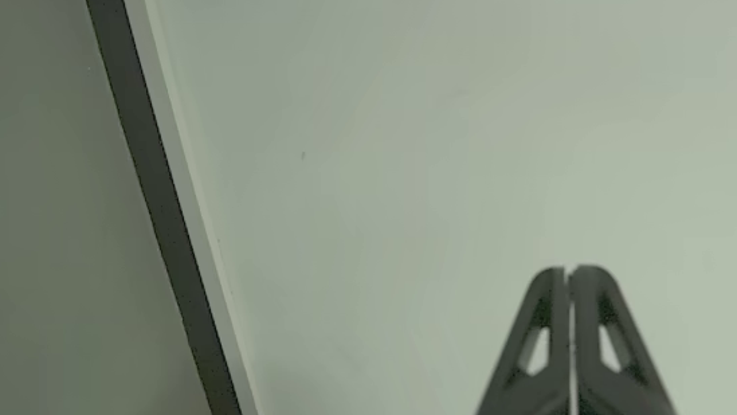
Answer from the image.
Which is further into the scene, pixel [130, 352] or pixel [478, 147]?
Of pixel [130, 352] and pixel [478, 147], the one sitting further away is pixel [130, 352].
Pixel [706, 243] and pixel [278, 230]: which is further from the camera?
Checking pixel [706, 243] against pixel [278, 230], the farther from the camera turns out to be pixel [278, 230].
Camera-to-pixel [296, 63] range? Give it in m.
From where the picture was taken, pixel [296, 63] is about 0.742 metres away.
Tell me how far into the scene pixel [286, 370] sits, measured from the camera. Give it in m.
From the viewpoint of this photo, pixel [286, 370] is 0.935 metres away.
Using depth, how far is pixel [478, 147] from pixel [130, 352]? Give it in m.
Measured point to point, pixel [478, 147] and pixel [130, 352] are 0.466 metres apart.
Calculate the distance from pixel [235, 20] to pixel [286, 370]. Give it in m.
The vector from pixel [235, 20] to pixel [286, 370] has a length of 0.455 metres.
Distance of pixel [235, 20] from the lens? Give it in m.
The estimated depth of pixel [235, 20] from the camera is 0.741 metres.
